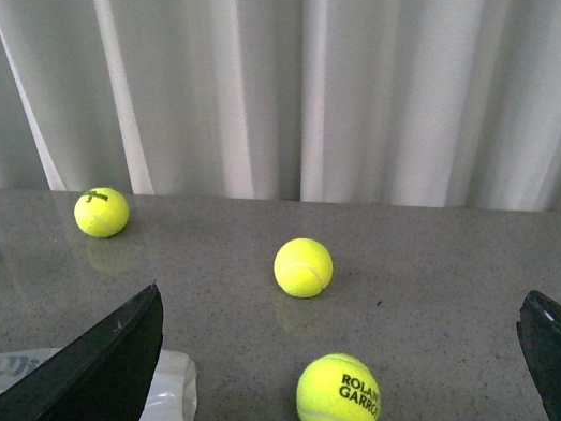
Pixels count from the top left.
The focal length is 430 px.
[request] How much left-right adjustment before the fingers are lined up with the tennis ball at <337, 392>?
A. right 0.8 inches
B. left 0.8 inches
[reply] A
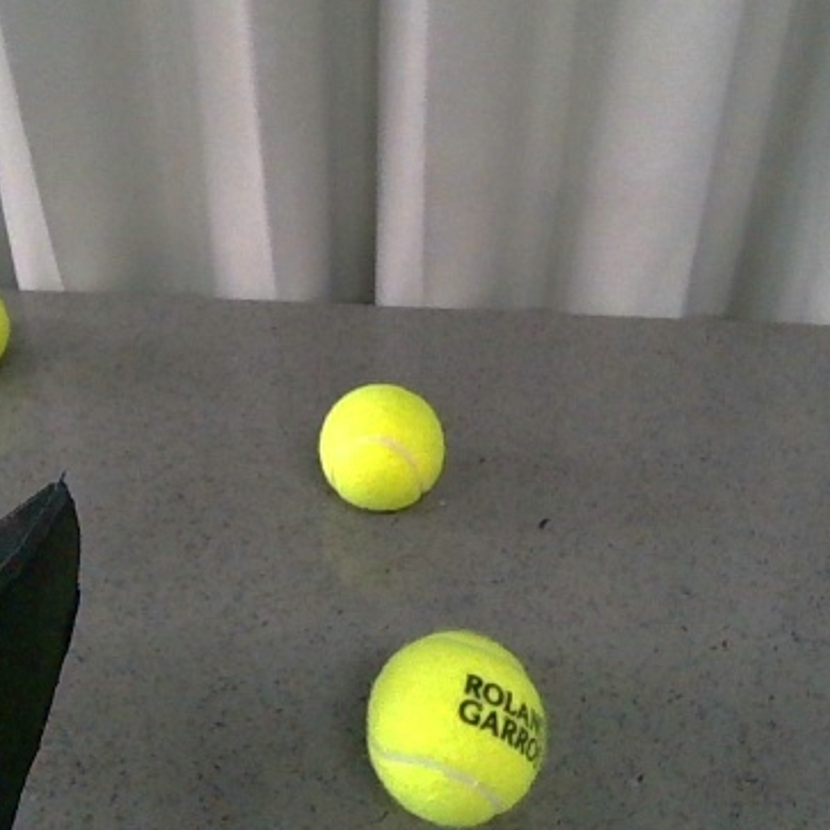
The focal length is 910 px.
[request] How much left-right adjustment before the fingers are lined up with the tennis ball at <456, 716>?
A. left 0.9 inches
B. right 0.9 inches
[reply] B
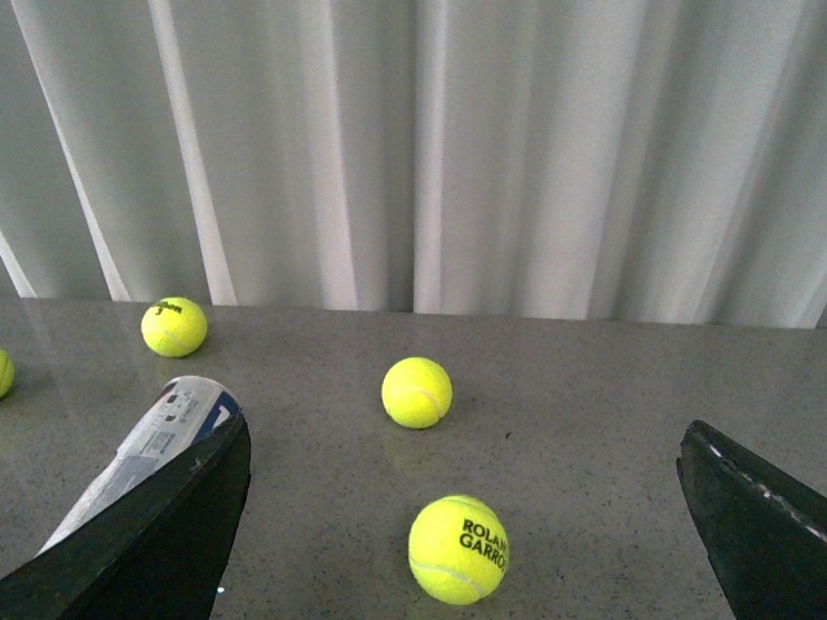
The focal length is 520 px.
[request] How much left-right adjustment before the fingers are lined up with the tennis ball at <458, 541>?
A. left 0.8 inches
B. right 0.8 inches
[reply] B
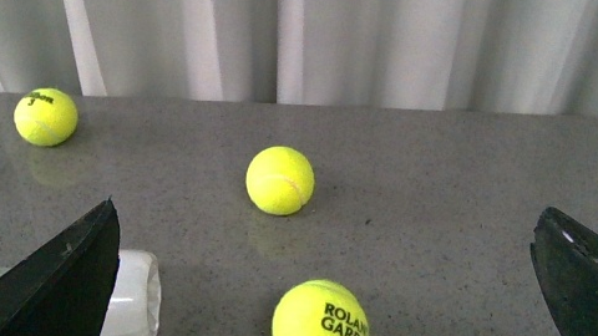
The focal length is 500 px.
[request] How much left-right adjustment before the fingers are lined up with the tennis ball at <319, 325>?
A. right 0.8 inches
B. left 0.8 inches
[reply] A
